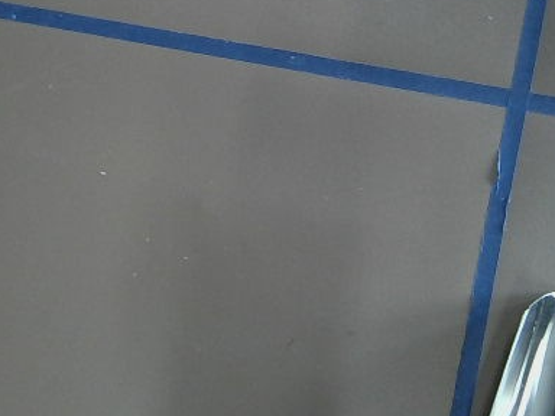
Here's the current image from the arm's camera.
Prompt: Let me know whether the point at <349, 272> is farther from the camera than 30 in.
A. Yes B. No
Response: B

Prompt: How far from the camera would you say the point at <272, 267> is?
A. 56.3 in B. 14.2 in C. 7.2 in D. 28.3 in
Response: B

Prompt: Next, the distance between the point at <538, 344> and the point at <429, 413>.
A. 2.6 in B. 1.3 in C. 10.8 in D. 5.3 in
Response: A

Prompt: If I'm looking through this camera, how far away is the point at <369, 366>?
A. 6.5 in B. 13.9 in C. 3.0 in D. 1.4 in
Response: B

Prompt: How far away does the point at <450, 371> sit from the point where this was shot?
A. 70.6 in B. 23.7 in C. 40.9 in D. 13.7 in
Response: D

